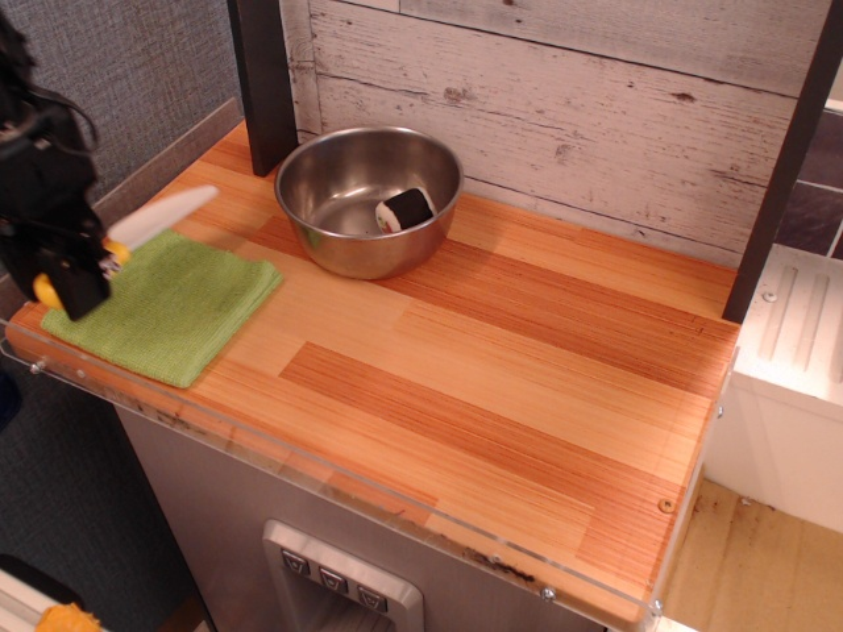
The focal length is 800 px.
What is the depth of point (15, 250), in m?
0.425
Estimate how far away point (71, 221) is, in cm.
38.5
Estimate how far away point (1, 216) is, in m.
0.394
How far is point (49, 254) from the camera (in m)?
0.393
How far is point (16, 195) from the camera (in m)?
0.381
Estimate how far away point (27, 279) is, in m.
0.437
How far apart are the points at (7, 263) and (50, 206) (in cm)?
5.5
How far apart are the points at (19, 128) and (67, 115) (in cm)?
3.1
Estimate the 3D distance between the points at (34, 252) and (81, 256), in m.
0.059
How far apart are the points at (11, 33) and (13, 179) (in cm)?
6.5
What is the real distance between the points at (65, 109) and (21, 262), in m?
0.093
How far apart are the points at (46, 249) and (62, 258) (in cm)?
0.9
